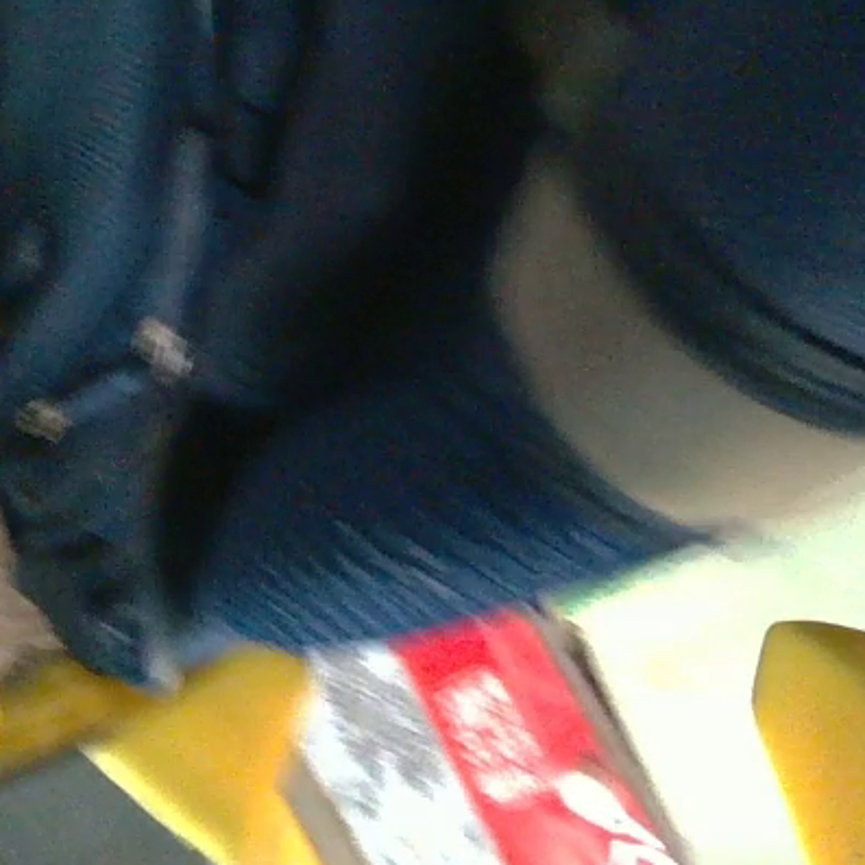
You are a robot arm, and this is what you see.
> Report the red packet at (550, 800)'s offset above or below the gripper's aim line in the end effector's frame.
down by 0.142 m
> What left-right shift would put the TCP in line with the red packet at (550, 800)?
right by 0.051 m
